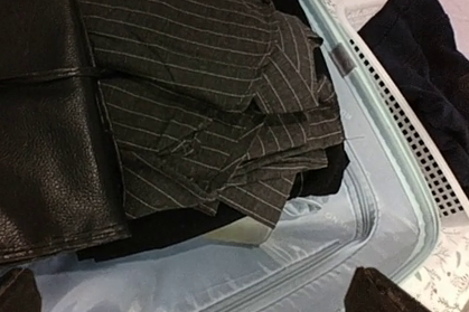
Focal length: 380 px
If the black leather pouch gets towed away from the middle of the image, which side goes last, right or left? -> right
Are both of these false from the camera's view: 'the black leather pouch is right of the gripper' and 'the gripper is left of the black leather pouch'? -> yes
